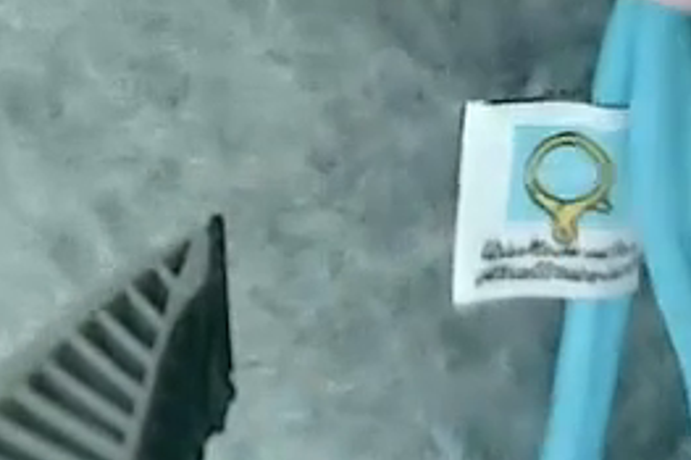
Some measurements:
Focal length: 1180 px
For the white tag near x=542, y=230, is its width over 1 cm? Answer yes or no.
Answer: Yes.
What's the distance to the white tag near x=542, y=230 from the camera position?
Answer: 173 mm, roughly.
